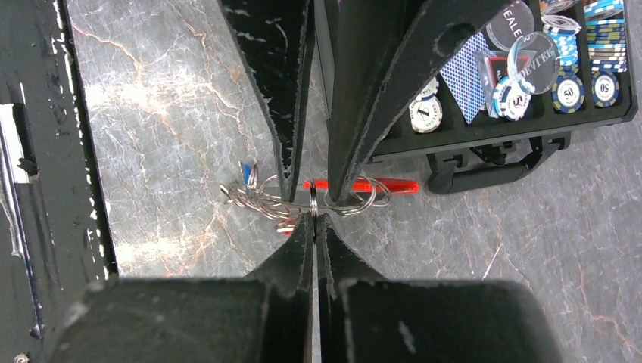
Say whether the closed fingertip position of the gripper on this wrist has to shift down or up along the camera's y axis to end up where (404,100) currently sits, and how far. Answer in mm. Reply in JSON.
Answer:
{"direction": "up", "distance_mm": 39}

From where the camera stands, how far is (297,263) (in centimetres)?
8.9

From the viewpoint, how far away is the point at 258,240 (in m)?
0.329

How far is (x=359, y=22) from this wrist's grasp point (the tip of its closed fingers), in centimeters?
8.6

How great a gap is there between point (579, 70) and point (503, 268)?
0.229 metres

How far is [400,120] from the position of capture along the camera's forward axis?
0.978 feet

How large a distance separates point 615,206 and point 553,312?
0.521 feet

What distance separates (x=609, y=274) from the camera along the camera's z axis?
16.54 inches

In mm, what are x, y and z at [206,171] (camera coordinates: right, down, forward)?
(-109, -11, 317)

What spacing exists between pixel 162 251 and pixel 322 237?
255mm

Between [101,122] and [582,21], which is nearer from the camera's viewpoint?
[101,122]

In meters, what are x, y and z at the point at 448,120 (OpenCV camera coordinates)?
(0.122, -0.059, 0.309)

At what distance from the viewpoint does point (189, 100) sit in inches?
12.25

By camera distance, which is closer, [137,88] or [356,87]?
[356,87]

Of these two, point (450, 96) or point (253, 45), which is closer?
point (253, 45)

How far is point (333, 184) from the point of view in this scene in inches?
5.12

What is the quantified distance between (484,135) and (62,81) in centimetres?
39.0

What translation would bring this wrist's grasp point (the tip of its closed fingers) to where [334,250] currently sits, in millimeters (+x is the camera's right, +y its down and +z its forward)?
(6, 4, -51)

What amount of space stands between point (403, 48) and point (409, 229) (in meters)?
0.311

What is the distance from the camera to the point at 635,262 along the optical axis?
0.428 m

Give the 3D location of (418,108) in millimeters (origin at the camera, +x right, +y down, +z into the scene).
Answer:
(94, -70, 309)

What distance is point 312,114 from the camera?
33.4 cm

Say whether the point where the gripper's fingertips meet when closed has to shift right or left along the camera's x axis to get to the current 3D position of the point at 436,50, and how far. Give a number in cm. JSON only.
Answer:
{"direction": "right", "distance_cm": 2.8}

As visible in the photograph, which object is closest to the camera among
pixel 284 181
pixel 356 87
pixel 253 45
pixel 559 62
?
pixel 253 45

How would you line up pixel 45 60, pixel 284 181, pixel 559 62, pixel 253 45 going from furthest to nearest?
pixel 559 62, pixel 45 60, pixel 284 181, pixel 253 45

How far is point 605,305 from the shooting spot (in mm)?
420

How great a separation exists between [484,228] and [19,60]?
489mm
